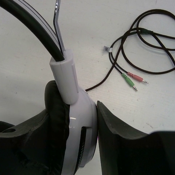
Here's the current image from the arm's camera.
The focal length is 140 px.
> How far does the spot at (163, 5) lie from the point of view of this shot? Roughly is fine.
35 centimetres.
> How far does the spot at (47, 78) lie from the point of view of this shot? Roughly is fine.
30 centimetres.
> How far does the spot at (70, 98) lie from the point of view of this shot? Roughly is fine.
11 centimetres.
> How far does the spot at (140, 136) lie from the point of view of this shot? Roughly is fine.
7 centimetres.
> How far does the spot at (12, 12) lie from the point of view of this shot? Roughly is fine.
8 centimetres.
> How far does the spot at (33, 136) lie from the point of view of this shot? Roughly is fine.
7 centimetres.
